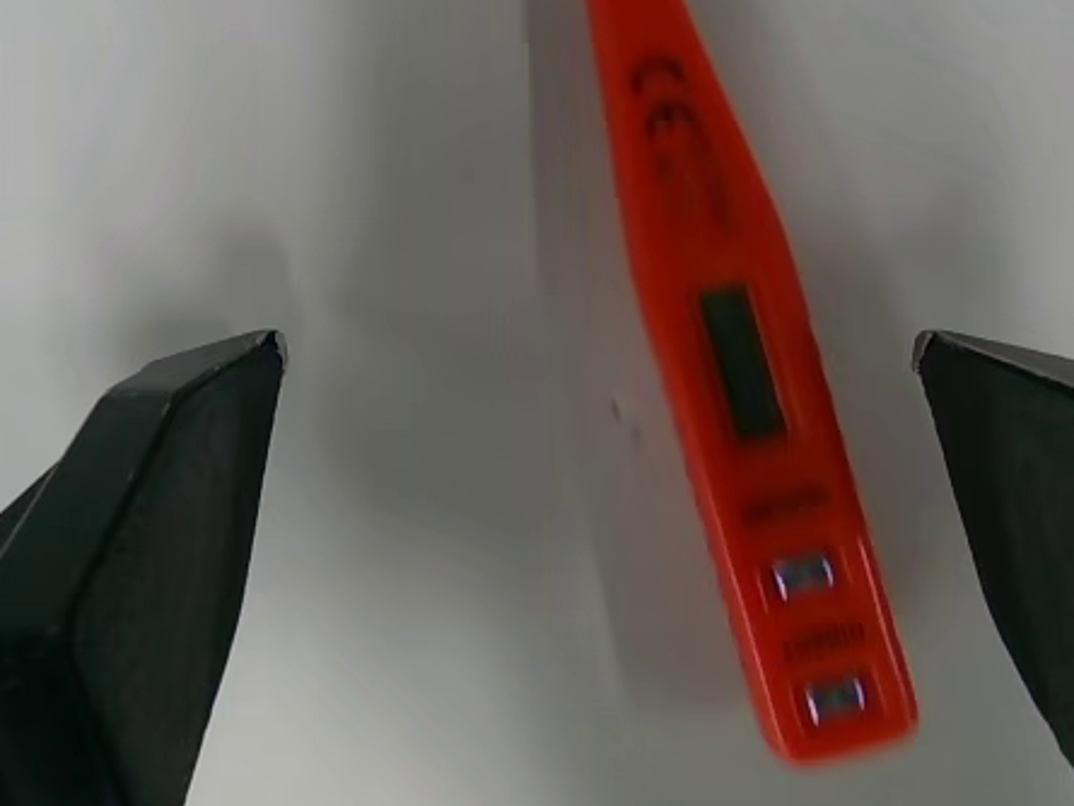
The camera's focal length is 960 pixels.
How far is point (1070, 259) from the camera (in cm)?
10.5
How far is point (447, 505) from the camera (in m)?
0.103
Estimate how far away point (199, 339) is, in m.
0.104
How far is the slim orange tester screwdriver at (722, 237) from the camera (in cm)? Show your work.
Physical size ≈ 1.6 cm
Edges: (632, 262), (778, 222)
Size in the image = √((778 − 632)² + (262 − 222)²) = 151 px
Distance = focal length × physical size / size in the image = 960 × 1.6 / 151 = 10.2 cm
